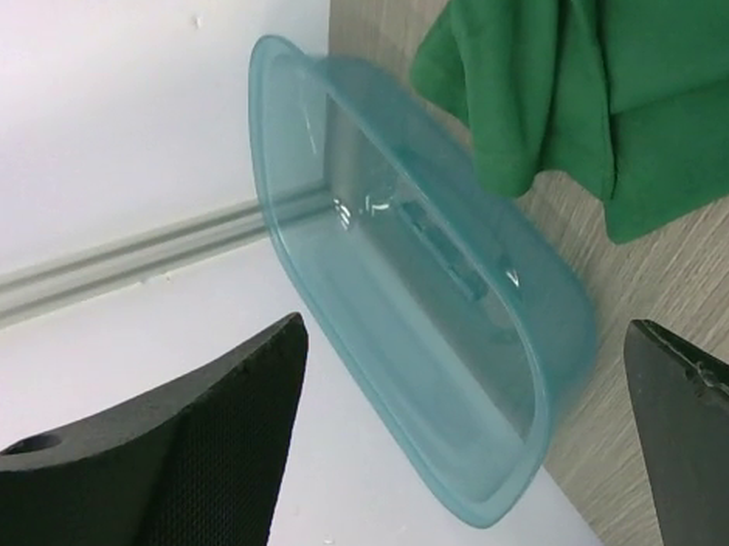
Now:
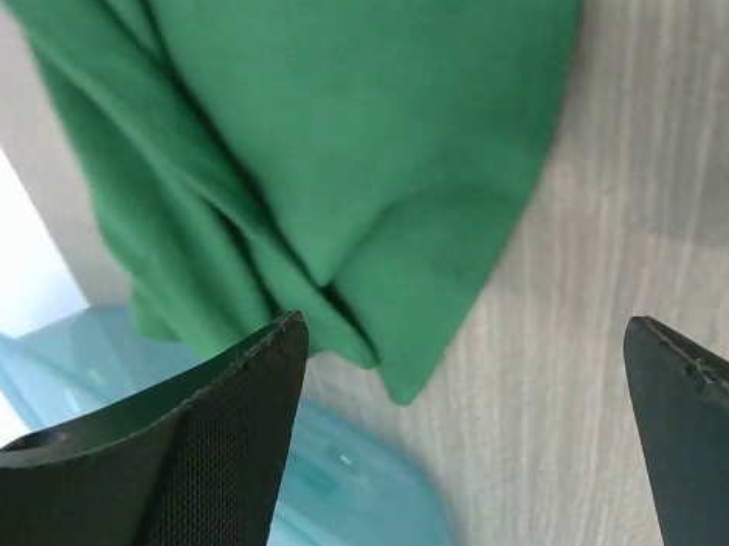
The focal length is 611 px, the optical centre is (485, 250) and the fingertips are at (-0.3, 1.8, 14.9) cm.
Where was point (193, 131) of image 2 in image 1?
out of view
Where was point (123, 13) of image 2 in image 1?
out of view
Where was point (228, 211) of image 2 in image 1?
[579, 15]
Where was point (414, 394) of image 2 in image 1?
[633, 237]
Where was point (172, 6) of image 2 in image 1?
out of view
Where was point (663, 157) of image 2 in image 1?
out of view
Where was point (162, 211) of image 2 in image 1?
out of view
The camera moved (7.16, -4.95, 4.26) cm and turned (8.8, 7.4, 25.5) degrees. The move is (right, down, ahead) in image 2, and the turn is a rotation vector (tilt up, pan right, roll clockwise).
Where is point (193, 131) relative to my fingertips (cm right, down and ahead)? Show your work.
Match in image 1: out of view, so can't triangulate
Depth by eye ≈ 24.4 cm
Right of the camera = (x − centre x) × depth / focal length = (193 − 485) × 24.4 / 611 = -11.7 cm
Down from the camera = (y − centre y) × depth / focal length = (131 − 250) × 24.4 / 611 = -4.8 cm
Offset = (right, down, depth) − fingertips = (-11.7, -4.8, 24.4) − (-0.3, 1.8, 14.9) = (-11.4, -6.6, 9.5) cm
Between the fingers? no
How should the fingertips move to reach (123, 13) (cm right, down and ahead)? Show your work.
Match in image 1: out of view, so can't triangulate
Depth by eye ≈ 22.6 cm
Right of the camera ≈ -13.6 cm
Down from the camera ≈ -8.9 cm
Offset = (right, down, depth) − fingertips = (-13.6, -8.9, 22.6) − (-0.3, 1.8, 14.9) = (-13.3, -10.7, 7.7) cm
Between the fingers? no
